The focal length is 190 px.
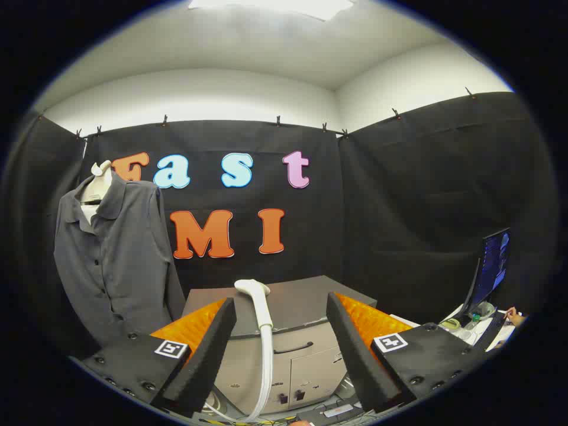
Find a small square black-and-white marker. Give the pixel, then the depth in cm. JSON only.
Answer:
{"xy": [172, 348], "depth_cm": 5.4}

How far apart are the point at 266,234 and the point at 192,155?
31.08 inches

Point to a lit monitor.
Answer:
(491, 266)

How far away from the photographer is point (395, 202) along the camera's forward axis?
1.089m

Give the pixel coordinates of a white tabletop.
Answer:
(467, 335)

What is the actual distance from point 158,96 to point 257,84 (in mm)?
982

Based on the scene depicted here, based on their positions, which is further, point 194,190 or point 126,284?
point 194,190

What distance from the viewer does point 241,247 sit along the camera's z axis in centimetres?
120.6

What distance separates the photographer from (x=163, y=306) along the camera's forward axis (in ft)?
1.317

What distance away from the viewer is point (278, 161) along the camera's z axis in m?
1.342

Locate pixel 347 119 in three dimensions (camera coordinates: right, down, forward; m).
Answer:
(0.663, -1.128, 1.741)

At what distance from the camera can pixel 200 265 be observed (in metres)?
1.099

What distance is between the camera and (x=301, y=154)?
1.410 metres

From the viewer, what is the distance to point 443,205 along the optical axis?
2.599 ft

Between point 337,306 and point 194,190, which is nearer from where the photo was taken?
point 337,306

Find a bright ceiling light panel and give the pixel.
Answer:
(274,6)

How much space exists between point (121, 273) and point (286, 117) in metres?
1.792

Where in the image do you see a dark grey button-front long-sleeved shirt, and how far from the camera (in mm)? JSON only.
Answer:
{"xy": [117, 260], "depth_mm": 372}

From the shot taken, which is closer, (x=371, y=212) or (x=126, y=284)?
(x=126, y=284)

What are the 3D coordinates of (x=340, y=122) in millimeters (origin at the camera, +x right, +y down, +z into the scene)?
(616, -1132, 1837)

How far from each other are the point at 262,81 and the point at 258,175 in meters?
1.331

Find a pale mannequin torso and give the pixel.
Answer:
[99, 181]

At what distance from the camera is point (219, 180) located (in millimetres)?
1185
